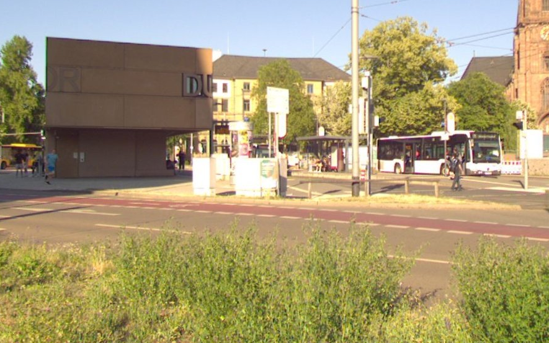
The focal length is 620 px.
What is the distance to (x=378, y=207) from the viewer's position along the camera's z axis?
16919mm

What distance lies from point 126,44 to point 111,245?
85.6 ft

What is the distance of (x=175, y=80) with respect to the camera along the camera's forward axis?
36.0 metres

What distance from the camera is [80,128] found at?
34.4 metres

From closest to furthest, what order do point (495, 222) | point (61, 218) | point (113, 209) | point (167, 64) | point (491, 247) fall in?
1. point (491, 247)
2. point (495, 222)
3. point (61, 218)
4. point (113, 209)
5. point (167, 64)

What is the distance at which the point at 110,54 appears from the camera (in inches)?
1367

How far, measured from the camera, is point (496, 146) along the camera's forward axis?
3779 cm

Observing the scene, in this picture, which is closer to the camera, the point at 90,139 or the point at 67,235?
the point at 67,235

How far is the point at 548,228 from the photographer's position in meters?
12.5

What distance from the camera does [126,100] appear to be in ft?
115

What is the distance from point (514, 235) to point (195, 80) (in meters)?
27.3

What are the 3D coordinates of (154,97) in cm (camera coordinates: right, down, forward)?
(-680, -414, 3563)

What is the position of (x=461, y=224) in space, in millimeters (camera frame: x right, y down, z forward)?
(4019, 1104, 13174)

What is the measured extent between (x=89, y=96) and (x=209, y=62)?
23.2ft

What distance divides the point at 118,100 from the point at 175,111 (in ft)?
10.4

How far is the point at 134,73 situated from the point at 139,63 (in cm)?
62

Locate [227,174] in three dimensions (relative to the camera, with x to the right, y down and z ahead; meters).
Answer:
(-2.43, 0.14, 33.07)

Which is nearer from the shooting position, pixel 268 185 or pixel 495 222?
pixel 495 222

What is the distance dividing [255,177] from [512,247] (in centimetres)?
1172

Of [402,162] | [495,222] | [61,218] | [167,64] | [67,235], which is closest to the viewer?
[67,235]

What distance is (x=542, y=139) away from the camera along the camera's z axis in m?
54.2

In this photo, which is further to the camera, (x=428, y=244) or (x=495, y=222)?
(x=495, y=222)

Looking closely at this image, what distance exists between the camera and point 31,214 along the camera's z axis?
1711 centimetres
